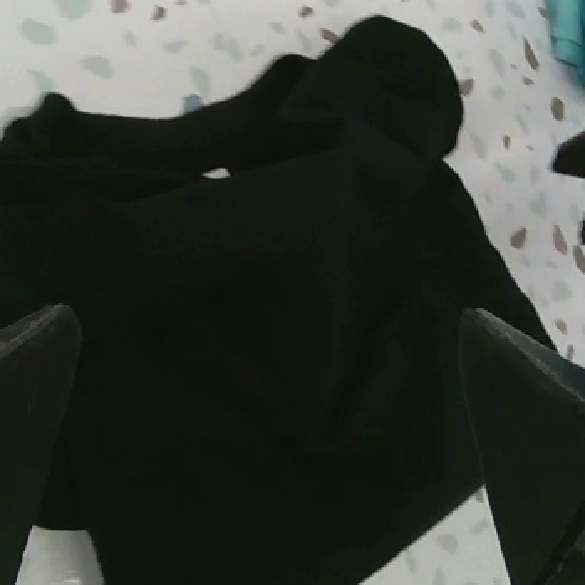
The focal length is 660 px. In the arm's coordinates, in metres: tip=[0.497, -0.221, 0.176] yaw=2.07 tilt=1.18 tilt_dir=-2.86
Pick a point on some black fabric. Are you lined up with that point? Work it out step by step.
Black fabric: at (267, 434)
Spot straight below the gripper: (122, 356)
Gap right in the image: about 0.063 m
Gap up in the image: about -0.031 m
Image right, in the arm's axes = (cos(yaw), sin(yaw)) = (cos(2.07), sin(2.07)) = (-0.479, 0.878)
Image up, in the arm's axes = (-sin(yaw), cos(yaw)) = (-0.878, -0.479)
Move = gap right * image right + gap up * image up = 0.063 * (-0.479, 0.878) + (-0.031) * (-0.878, -0.479) = (-0.003, 0.070) m
Target = tip + move = (0.497, -0.221) + (-0.003, 0.070) = (0.494, -0.151) m
Distance to move = sqrt((-0.003)^2 + 0.070^2) = 0.070 m
Lined up (within 0.02 m)? 0.070 >= 0.02, so no
